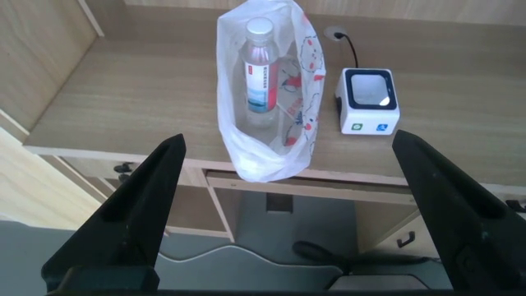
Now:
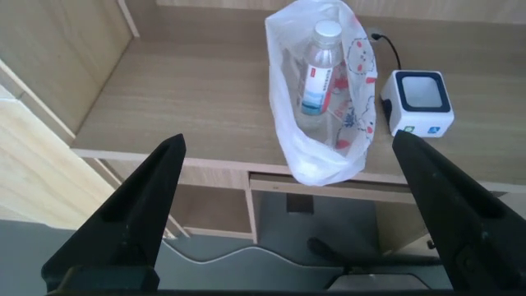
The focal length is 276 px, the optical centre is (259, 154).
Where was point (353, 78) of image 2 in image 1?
[306, 76]
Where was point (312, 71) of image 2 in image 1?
[249, 68]
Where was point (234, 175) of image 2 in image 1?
[190, 173]
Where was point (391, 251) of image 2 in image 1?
[366, 249]
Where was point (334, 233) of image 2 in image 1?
[312, 232]
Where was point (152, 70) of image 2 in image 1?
[113, 69]
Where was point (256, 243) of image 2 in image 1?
[233, 242]
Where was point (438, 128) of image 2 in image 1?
[386, 126]
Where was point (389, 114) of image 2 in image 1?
[340, 112]
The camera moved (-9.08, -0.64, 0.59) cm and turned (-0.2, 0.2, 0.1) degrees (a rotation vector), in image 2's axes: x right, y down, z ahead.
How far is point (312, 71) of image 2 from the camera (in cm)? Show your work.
Match in image 1: (249, 68)
Lens distortion: small
With the camera's turn undone = (249, 68) rotated by (0.2, -0.2, -0.1) degrees = (248, 67)
Parallax in x = 248 − 312 = -64 px
Pixels from centre = 248 − 259 = -11 px
Depth = (focal length × move right − pixels from centre × move ahead) / parallax = (276 × (-9.08) − (-11) × 0.59) / (-64) = (-2506.08 − (-6.49)) / (-64) = -2499.59 / (-64) = 39.1 cm
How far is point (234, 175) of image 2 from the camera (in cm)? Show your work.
Match in image 1: (190, 173)
Lens distortion: small
With the camera's turn undone = (190, 173) rotated by (0.2, -0.2, -0.1) degrees = (189, 172)
Parallax in x = 189 − 234 = -45 px
Pixels from centre = 189 − 259 = -70 px
Depth = (focal length × move right − pixels from centre × move ahead) / parallax = (276 × (-9.08) − (-70) × 0.59) / (-45) = (-2506.08 − (-41.3)) / (-45) = -2464.78 / (-45) = 54.8 cm
